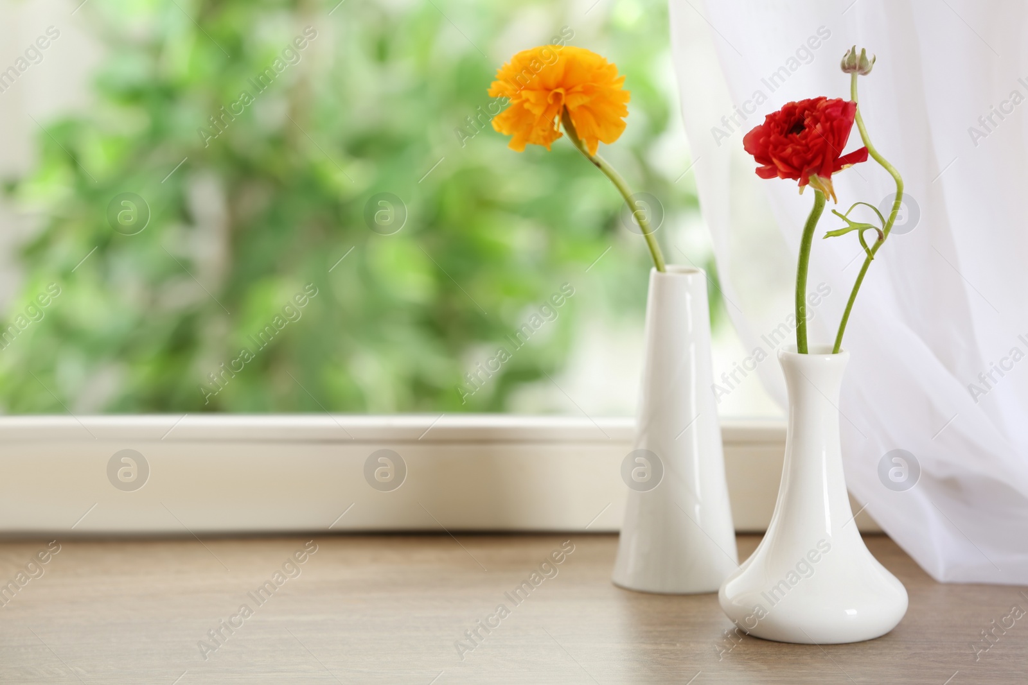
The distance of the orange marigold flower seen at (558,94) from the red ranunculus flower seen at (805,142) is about 0.11 metres.
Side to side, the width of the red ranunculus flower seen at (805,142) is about 0.04 metres.
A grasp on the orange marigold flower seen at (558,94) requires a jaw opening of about 0.06 metres.
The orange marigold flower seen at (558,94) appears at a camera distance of 0.61 metres.
